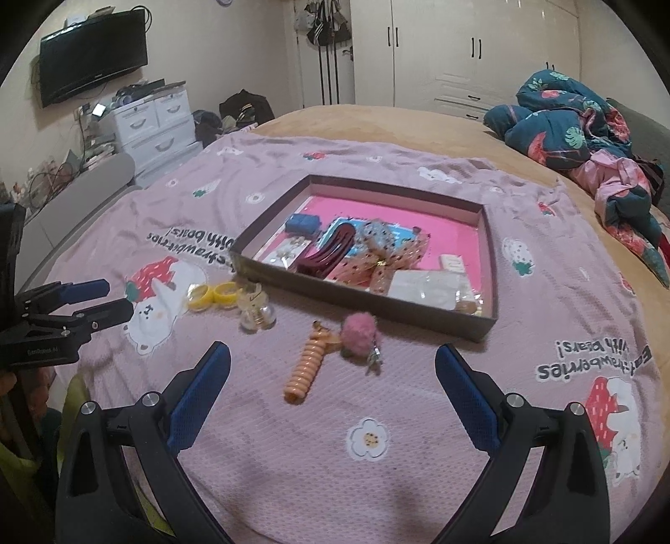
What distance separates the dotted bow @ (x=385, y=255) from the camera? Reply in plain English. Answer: The depth of the dotted bow @ (x=385, y=255) is 11.4 inches.
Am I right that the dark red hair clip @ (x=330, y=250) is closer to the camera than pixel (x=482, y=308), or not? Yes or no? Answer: No
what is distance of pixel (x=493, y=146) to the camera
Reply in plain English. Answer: The z-distance from the camera to pixel (x=493, y=146) is 31.7 inches.
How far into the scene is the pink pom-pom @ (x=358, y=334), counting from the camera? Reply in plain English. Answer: Judging by eye, the pink pom-pom @ (x=358, y=334) is 8.5 inches from the camera.
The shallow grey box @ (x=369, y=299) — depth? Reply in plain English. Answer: Along the camera's viewing axis, the shallow grey box @ (x=369, y=299) is 9.5 inches out.
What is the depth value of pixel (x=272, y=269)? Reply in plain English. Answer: Relative to the camera, pixel (x=272, y=269) sits at a depth of 10.6 inches.
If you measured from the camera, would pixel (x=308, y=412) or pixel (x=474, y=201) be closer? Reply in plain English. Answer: Of pixel (x=308, y=412) and pixel (x=474, y=201), the camera is closer to pixel (x=308, y=412).
